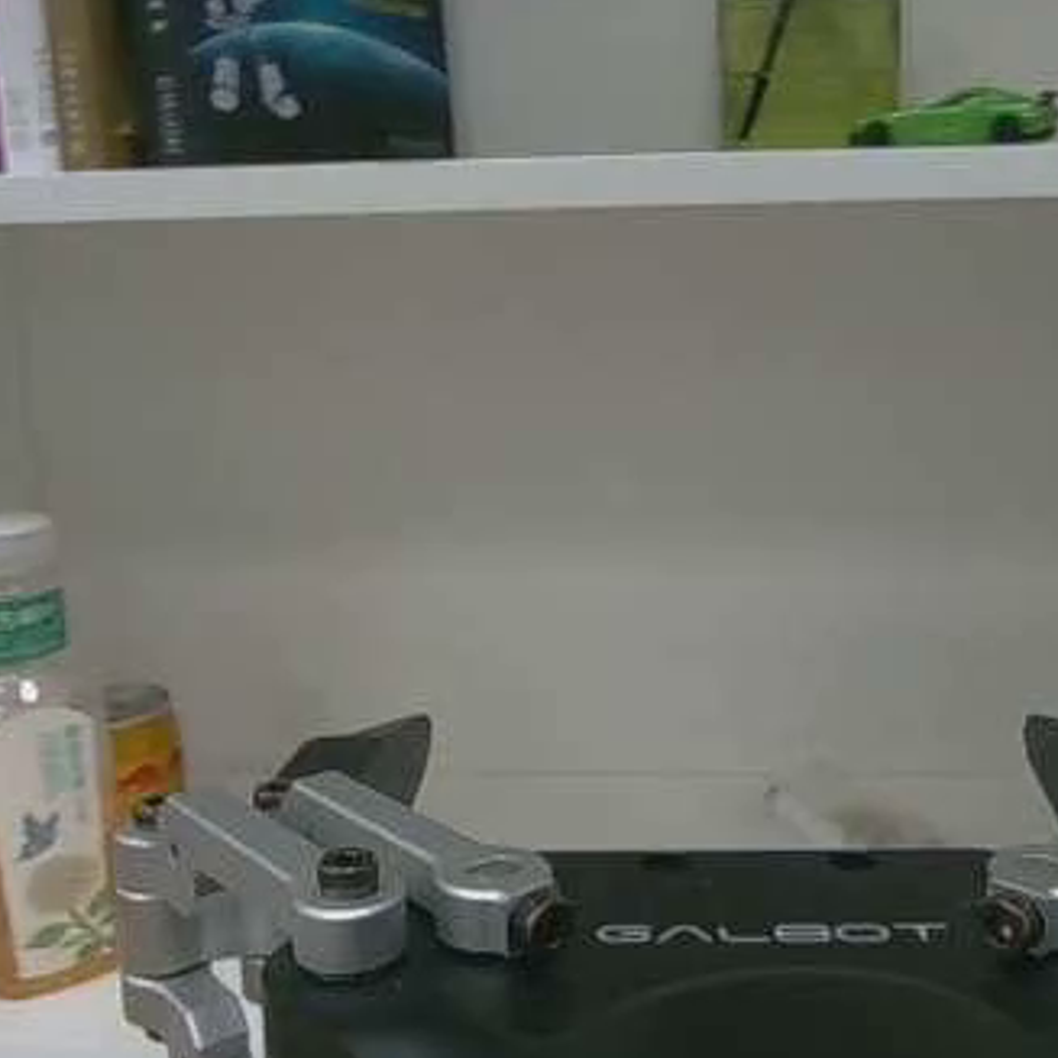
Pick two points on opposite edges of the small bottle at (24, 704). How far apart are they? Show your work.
Physical size ≈ 20.5 cm
Opposite edges: (7, 514), (50, 988)
Apparent size = √((50 - 7)² + (988 - 514)²) = 476 px
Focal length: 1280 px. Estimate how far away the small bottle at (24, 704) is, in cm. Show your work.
Distance = focal length × physical size / apparent size = 1280 × 20.5 / 476 = 55.1 cm
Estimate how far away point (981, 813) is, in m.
0.692
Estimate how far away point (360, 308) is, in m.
0.710
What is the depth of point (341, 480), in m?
0.730
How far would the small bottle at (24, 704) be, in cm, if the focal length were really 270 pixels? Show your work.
Distance = focal length × physical size / apparent size = 270 × 20.5 / 476 = 11.6 cm
